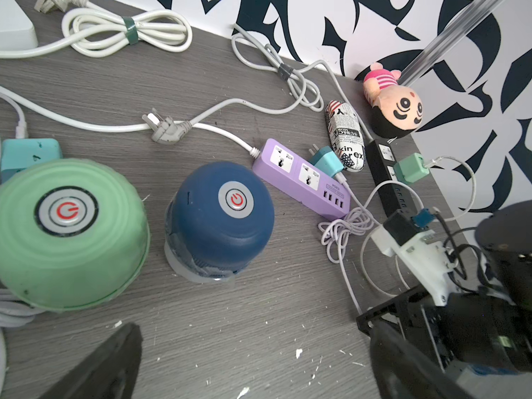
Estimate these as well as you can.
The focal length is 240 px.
If a hook dragged the mint green grinder @ 61,235 horizontally until it reached the nearer side edge of the picture, would it move left or right? -> Left
If the navy grinder @ 219,220 started tipping sideways toward the mint green grinder @ 61,235, which side of the navy grinder @ 219,220, right or left as the camera sees it, would need a brace? -> Left
